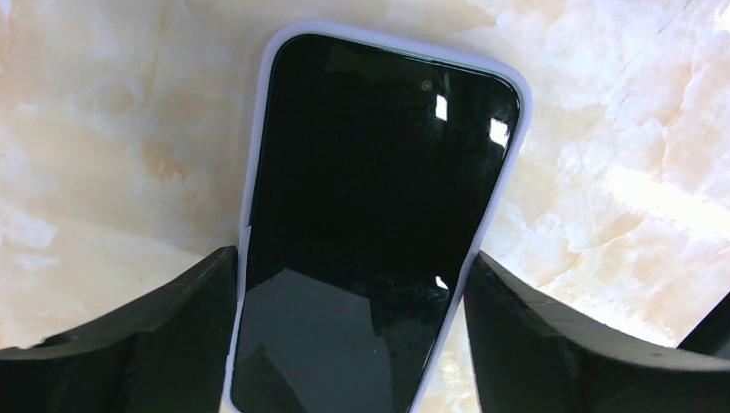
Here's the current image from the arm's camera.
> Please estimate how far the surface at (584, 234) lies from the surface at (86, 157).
6.6 inches
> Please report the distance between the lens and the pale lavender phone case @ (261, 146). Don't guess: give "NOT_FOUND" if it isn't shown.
5.0 inches
